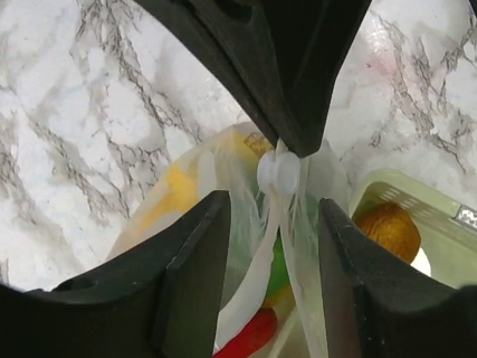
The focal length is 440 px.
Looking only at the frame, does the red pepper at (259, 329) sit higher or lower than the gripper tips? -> lower
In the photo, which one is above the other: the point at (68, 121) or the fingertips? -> the point at (68, 121)
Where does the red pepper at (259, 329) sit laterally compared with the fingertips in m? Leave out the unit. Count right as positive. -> -0.011
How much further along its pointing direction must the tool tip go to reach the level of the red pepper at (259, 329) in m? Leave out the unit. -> 0.006
